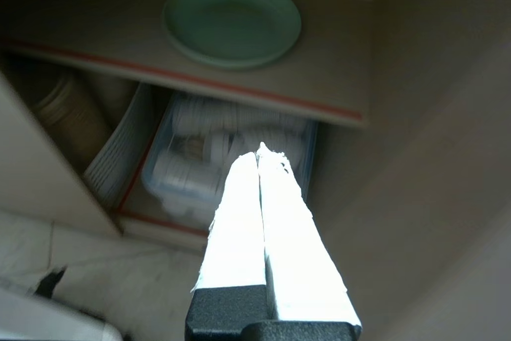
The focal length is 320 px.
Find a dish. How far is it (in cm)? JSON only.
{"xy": [233, 29], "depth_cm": 46.9}
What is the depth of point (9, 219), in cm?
82.3
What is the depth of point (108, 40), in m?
0.458
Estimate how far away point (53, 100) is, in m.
0.524
